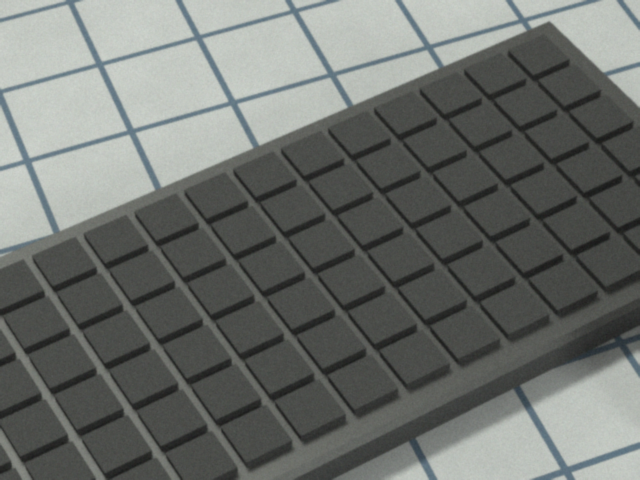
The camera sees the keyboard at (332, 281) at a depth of 64.0 cm.
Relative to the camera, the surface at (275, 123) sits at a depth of 71.6 cm.
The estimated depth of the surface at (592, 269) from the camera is 64.1 cm.
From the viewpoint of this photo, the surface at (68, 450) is 59.7 cm away.
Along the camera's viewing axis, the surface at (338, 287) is 63.9 cm out.
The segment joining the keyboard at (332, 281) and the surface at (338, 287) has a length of 0.3 cm.
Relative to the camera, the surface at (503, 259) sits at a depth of 64.9 cm.
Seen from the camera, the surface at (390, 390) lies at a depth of 60.9 cm.
